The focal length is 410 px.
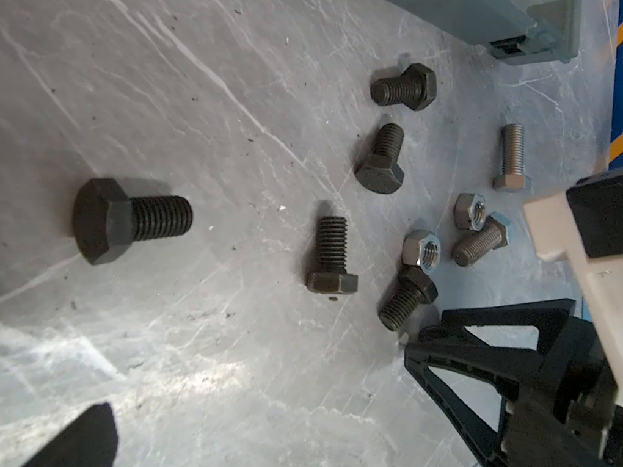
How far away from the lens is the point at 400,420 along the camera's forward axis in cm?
27.3

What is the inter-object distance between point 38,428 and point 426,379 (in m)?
0.191

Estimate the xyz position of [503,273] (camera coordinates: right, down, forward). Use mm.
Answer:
(166, 31, 358)

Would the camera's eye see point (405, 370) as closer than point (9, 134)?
No

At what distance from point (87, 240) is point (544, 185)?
41.0 cm

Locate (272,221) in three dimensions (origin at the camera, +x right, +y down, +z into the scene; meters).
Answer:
(-0.018, -0.006, 0.184)

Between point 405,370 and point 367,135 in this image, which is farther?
point 405,370

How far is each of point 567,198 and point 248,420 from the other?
0.168 meters

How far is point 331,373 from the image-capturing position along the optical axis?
0.731ft

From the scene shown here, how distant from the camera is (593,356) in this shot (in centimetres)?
20.3

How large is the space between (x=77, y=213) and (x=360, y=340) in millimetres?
159

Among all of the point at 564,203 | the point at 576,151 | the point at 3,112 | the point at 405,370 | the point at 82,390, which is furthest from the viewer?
the point at 576,151

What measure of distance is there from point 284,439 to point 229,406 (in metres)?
0.040

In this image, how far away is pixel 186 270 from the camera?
0.160 m

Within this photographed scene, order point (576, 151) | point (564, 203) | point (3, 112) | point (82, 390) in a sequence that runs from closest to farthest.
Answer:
point (3, 112)
point (82, 390)
point (564, 203)
point (576, 151)

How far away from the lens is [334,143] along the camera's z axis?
0.665 ft

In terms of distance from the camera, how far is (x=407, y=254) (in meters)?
0.250

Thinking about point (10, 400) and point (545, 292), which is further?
point (545, 292)

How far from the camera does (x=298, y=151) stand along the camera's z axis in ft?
0.618

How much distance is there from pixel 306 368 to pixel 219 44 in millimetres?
146

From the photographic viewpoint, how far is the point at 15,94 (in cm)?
11.6

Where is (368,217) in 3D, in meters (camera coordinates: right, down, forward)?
(0.031, -0.009, 0.228)

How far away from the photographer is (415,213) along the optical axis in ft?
0.846
